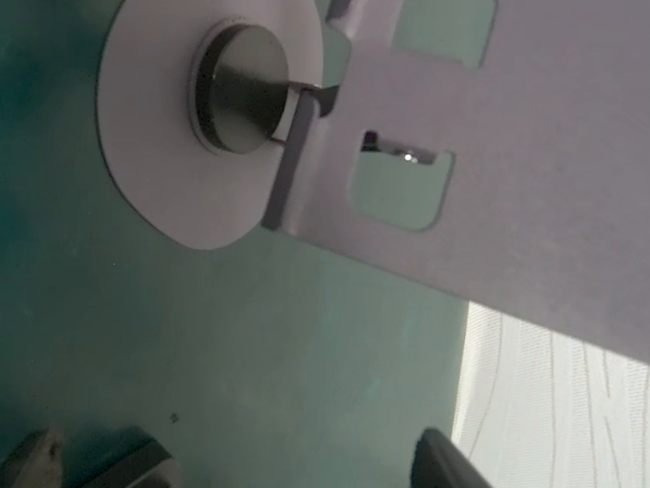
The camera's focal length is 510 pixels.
Prompt: By how much does the camera's distance to the spot at pixel (x=635, y=475) exceed its distance to the spot at pixel (x=139, y=237)? A rough figure will do.
Response: 356 millimetres

Prompt: By how much does the camera's distance to the spot at pixel (x=199, y=143) exceed its distance to the spot at pixel (x=542, y=174)? A rough figure will do.
Response: 39 millimetres

Prompt: By how much does the camera's distance to the spot at pixel (x=346, y=396) exceed its distance to the spot at pixel (x=552, y=251)? A rough figure will do.
Response: 186 millimetres

